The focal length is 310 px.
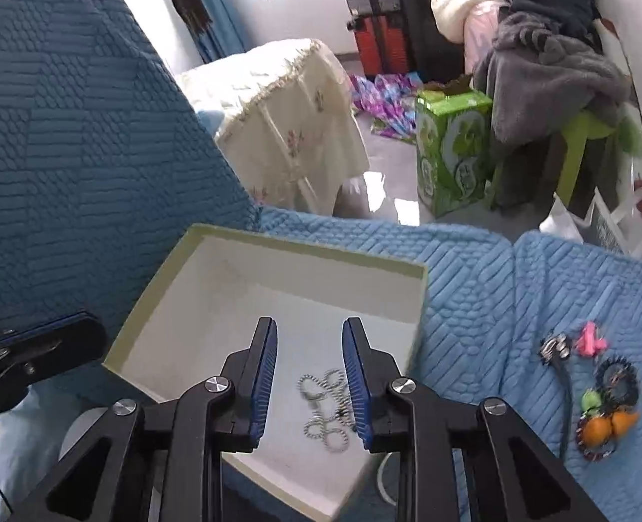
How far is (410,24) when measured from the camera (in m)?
1.031

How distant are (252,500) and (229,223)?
0.340 metres

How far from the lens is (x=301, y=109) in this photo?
58.5 cm

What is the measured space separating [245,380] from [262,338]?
21 millimetres

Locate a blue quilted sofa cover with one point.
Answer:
(482,274)

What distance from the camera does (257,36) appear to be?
1.923m

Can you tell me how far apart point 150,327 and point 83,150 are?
0.637ft

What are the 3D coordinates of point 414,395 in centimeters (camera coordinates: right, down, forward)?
(2.5, 3.6, 7.4)

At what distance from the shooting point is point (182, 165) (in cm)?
33.0

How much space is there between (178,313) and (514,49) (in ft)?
2.578

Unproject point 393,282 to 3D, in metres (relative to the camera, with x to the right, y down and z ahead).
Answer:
(0.057, 0.017, 0.238)

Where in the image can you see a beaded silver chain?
(325, 406)

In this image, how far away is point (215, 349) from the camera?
334 millimetres

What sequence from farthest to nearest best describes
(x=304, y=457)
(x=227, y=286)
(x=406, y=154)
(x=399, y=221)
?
1. (x=406, y=154)
2. (x=399, y=221)
3. (x=227, y=286)
4. (x=304, y=457)

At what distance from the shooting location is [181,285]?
0.307 metres

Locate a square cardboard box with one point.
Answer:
[308, 250]

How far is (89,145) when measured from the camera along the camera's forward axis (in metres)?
0.227

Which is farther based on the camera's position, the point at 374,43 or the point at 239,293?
the point at 374,43

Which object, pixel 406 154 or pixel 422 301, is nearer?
pixel 422 301

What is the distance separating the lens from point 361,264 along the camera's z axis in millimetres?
236
